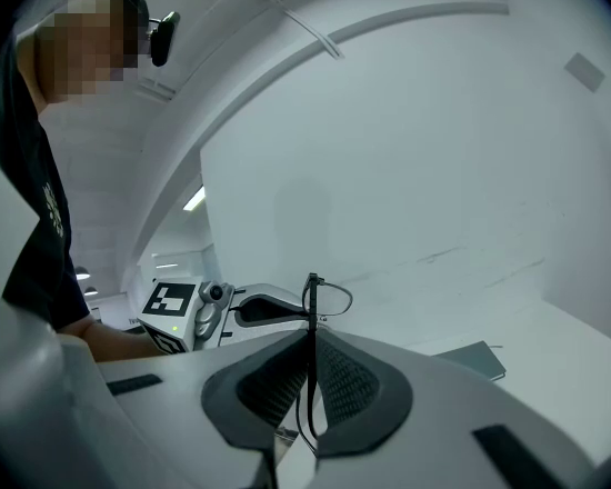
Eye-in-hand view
Which has more distance from the camera: the spot at <207, 302> or the spot at <171, 346>?
spot at <207, 302>
The spot at <414, 126> to the spot at <171, 346>, how far? I need it in cm. No need to be exact.
79
I want to know how far the spot at <227, 155> is from the spot at <341, 128>. I need it in cm. No need to be exact.
67
How long would a straight line from the spot at <442, 345> to the spot at <322, 153> be? I need it in cm. No need to be exact.
82
How far from the camera would you say the spot at <442, 345> is? I need it in cm. No need to be exact.
41
For this image, determine the depth of the spot at <341, 128>. I need it in cm. No need to be exact.
56
Depth estimate for the spot at <414, 126>, please. I need it in cm. No need to be exact.
44
